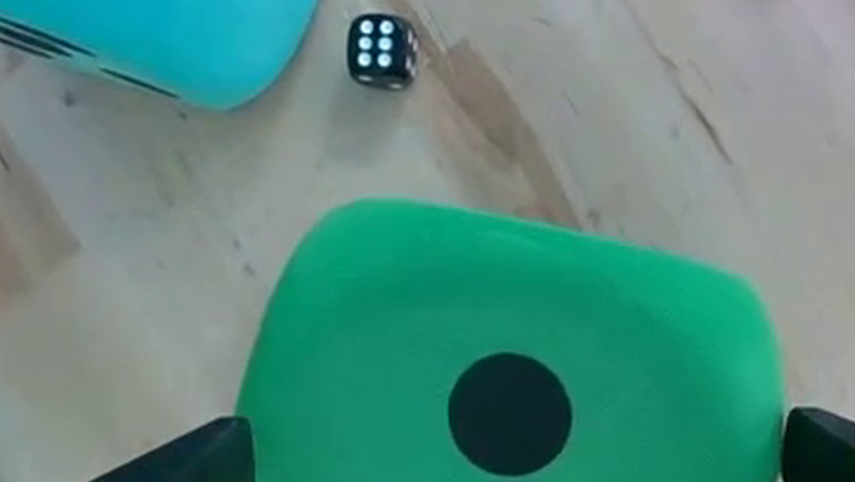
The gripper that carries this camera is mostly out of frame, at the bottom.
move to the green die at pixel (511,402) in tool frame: Left by 4 millimeters / up by 8 millimeters / forward by 2 millimeters
